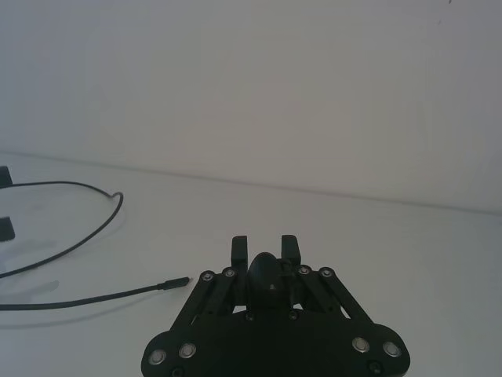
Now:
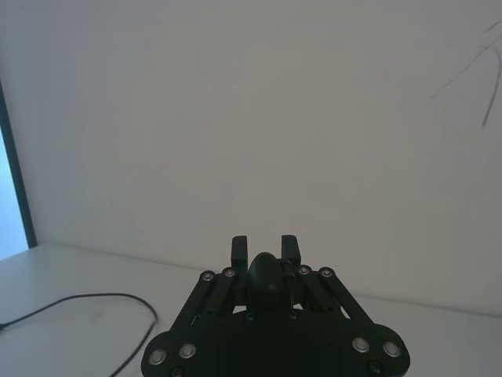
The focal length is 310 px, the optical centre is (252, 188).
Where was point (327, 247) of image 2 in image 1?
[283, 142]
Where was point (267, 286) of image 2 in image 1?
on the gripper
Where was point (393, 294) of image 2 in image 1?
[345, 189]
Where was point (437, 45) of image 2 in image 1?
out of view
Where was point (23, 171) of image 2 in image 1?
out of view
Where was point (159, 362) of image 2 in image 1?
on the gripper
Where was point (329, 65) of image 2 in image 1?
out of view
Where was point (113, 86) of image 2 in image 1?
out of view
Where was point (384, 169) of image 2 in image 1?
[345, 53]
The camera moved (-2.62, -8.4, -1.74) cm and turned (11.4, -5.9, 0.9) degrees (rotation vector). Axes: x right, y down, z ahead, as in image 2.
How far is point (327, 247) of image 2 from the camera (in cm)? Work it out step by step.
In image 1: (283, 142)
Lens distortion: small
With the camera's turn undone = (283, 142) rotated by (-11.4, 5.9, -0.9) degrees = (315, 203)
Disparity in y = 203 - 247 = -44 px
Pixels from centre = 203 - 188 = 15 px
Depth = (focal length * move down - pixels from centre * move ahead) / disparity = (310 * (-8.4) - 15 * (-1.74)) / (-44) = (-2604 - (-26.1)) / (-44) = -2577.9 / (-44) = 58.6 cm
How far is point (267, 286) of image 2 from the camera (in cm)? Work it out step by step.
In image 1: it moves with the camera, so can't triangulate
Estimated depth: about 13.1 cm
